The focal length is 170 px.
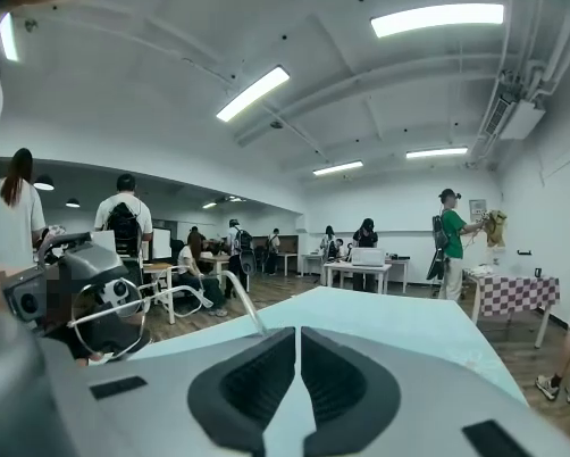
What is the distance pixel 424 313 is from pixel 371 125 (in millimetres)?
3793

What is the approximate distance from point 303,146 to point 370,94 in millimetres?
2032

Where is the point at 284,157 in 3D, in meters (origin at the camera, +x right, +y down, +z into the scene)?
(-0.030, -1.991, 4.675)

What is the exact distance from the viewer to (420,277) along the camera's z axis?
322.6 centimetres

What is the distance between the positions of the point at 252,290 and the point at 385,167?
176.01 inches

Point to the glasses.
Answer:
(106,309)

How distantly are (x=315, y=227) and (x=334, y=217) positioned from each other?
0.739 m

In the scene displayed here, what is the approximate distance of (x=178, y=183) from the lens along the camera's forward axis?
3.093 m

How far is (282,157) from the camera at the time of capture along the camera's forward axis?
4.683 metres

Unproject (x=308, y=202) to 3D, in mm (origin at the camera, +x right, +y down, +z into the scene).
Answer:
(771, -863, 5690)

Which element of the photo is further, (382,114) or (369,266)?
(382,114)

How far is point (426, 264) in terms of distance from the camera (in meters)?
3.188

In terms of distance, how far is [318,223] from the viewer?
17.598 feet

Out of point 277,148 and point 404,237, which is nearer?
point 404,237

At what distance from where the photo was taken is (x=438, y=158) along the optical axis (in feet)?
9.829

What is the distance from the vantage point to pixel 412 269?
3375 millimetres

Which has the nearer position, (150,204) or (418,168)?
(418,168)

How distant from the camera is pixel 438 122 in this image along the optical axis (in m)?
2.365
